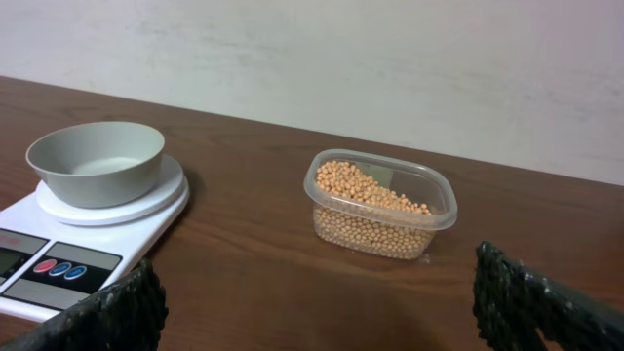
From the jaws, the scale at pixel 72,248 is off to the left as seen in the photo.
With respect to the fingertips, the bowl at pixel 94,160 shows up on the left side of the frame.
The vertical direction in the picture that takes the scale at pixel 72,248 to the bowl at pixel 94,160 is up.
